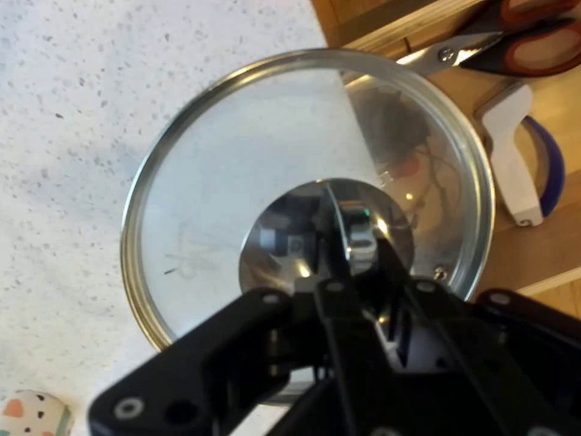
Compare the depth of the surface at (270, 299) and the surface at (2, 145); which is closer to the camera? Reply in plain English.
The surface at (270, 299) is the nearer one.
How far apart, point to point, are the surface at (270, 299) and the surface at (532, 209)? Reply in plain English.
They're about 405 mm apart.
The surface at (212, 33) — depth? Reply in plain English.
The surface at (212, 33) sits about 227 mm away.
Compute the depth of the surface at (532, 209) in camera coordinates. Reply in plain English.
About 443 mm.
